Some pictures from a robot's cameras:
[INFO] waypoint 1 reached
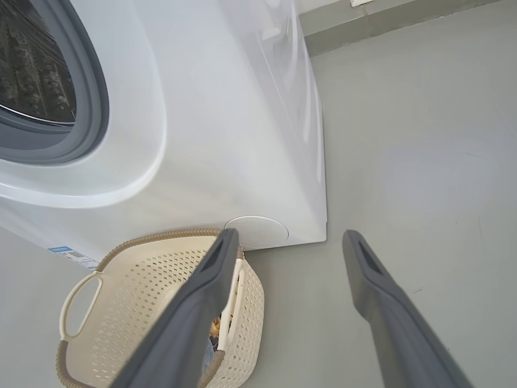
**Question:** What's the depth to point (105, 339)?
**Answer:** roughly 17.9 in

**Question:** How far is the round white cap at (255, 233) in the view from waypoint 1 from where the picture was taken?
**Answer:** roughly 17.8 in

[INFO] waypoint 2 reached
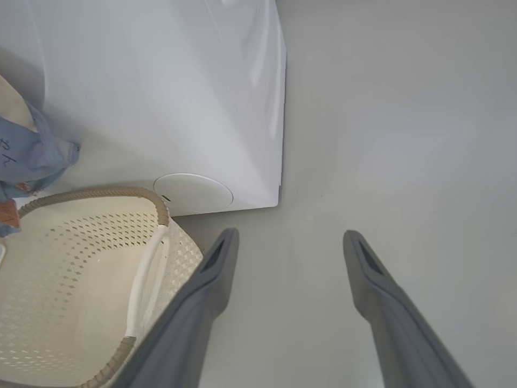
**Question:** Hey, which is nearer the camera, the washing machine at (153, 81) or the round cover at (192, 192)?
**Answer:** the washing machine

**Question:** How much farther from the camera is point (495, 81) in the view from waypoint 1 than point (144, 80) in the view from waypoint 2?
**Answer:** 11.5 in

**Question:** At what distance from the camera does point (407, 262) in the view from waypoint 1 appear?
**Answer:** roughly 15.3 in

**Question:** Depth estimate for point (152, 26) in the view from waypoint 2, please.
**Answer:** roughly 7.4 in

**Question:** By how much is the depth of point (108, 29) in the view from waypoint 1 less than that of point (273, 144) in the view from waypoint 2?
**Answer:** 6.7 in

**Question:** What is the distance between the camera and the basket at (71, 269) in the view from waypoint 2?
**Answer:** roughly 18.3 in

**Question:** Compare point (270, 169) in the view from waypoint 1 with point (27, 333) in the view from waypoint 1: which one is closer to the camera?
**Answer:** point (270, 169) in the view from waypoint 1

